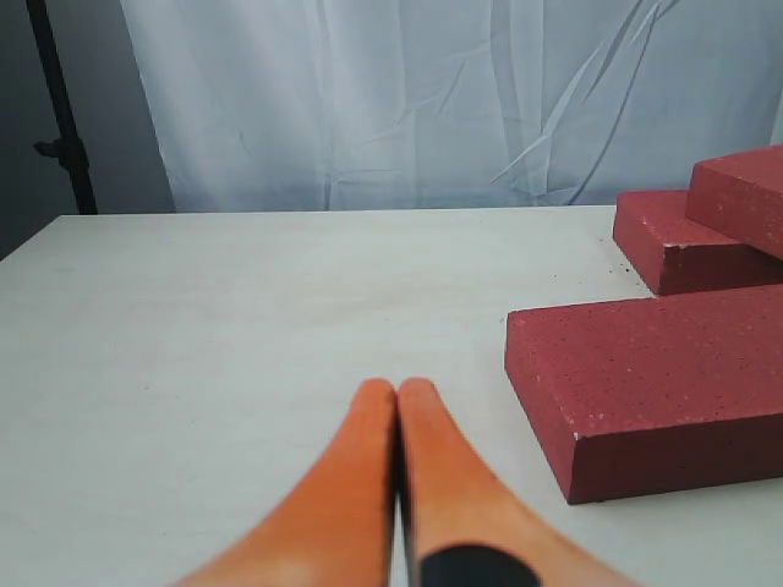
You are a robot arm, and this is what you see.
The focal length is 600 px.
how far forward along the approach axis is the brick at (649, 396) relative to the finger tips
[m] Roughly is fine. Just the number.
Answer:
0.18
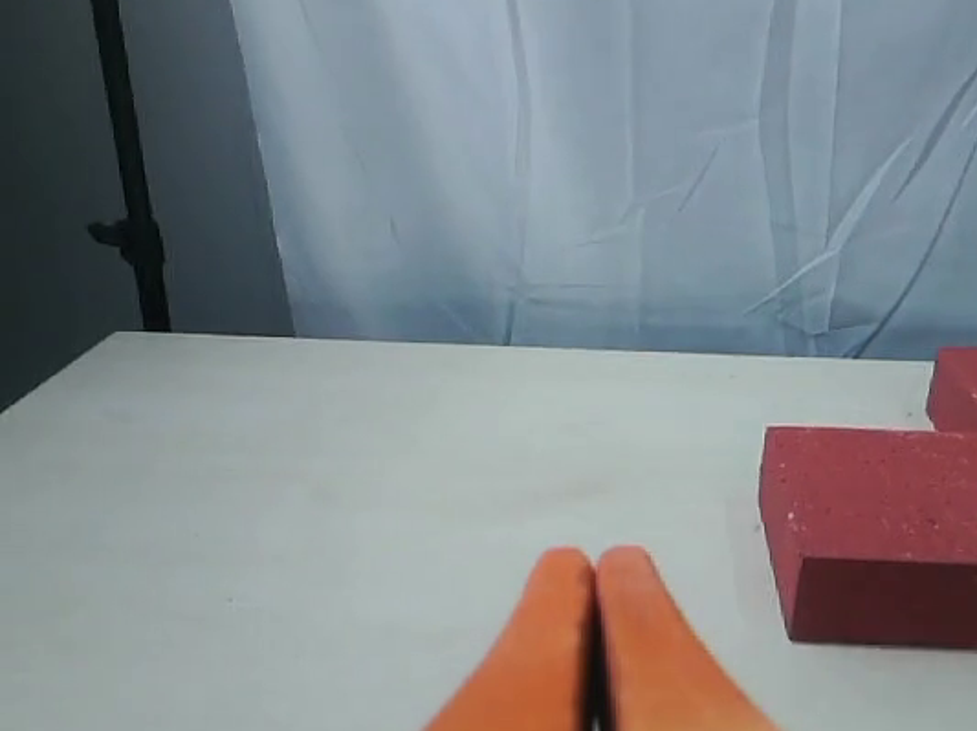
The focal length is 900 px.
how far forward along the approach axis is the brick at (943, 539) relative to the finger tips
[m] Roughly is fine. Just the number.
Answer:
0.25
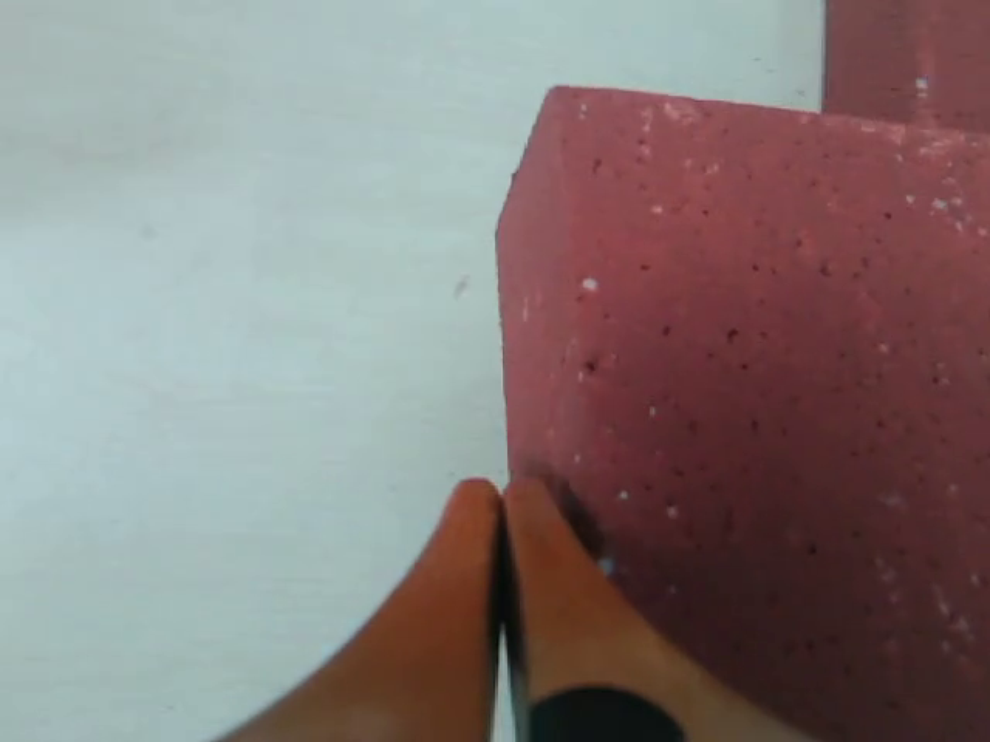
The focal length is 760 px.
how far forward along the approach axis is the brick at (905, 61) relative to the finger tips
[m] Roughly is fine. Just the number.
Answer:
0.16
